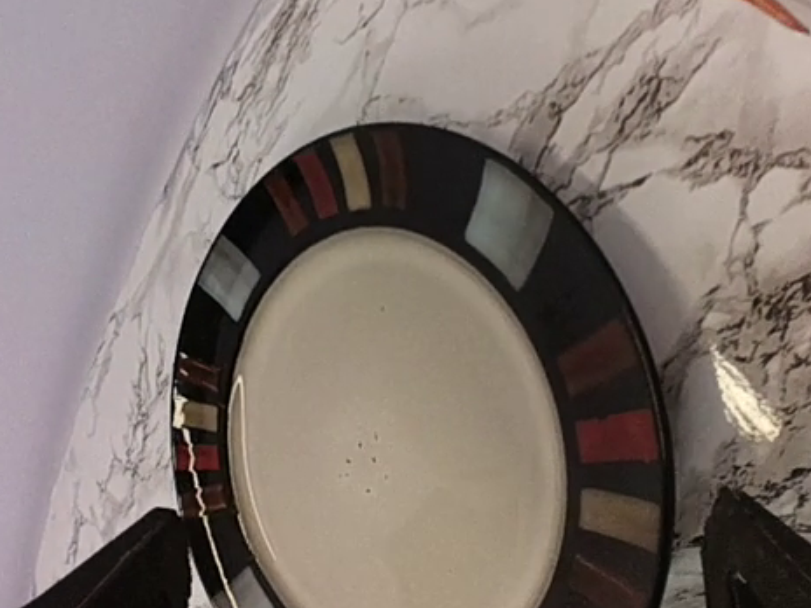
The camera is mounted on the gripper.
Is the black-rimmed cream plate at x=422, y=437 beyond where the jaws end up after a 4 cm advance along their pointing direction? Return a boolean.
true
Which way is the black-rimmed cream plate from the fingertips, left or right, and how far, in centimeters?
About 0.6 cm left.
